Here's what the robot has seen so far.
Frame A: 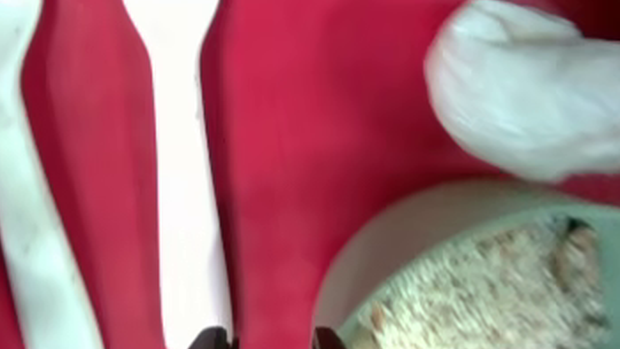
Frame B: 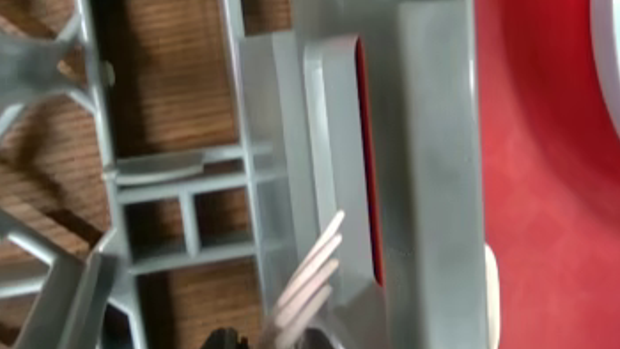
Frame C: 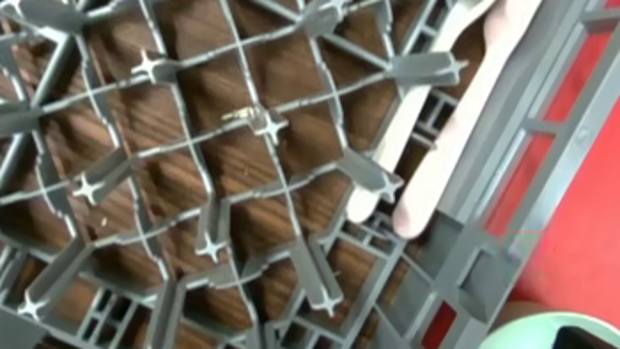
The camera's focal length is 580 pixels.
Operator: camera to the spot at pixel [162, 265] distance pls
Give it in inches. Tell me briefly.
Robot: It's 11.8 inches away.
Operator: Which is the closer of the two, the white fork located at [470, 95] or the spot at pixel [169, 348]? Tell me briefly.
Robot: The spot at pixel [169, 348].
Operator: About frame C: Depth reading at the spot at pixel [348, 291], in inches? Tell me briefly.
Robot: Depth: 12.8 inches.
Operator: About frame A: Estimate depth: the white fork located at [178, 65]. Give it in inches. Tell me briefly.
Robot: Maybe 5.9 inches.
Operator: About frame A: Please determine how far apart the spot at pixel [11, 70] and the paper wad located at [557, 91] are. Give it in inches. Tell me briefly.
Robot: About 5.1 inches apart.
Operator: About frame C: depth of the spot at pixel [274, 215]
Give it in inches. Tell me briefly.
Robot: The spot at pixel [274, 215] sits about 12.4 inches away.
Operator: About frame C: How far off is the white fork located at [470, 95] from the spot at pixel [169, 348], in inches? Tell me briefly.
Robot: About 7.5 inches.
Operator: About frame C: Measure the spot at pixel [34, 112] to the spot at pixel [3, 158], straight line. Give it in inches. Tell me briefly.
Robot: Approximately 1.2 inches.
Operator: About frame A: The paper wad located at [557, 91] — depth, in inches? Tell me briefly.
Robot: The depth is 5.3 inches.
